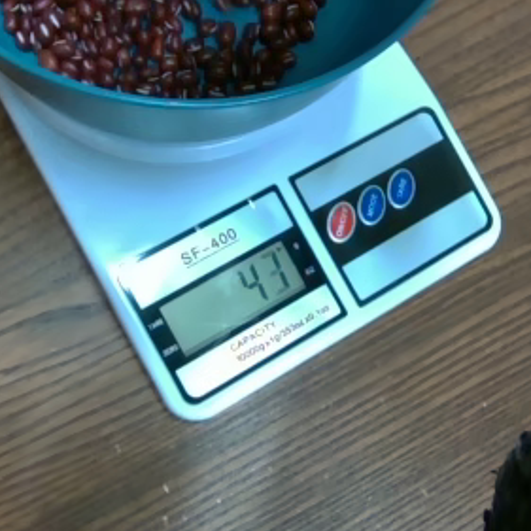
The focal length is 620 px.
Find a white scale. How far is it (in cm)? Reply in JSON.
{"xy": [259, 246], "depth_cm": 22.7}
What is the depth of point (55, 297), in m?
0.23
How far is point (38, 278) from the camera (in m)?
0.23
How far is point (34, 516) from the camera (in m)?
0.22
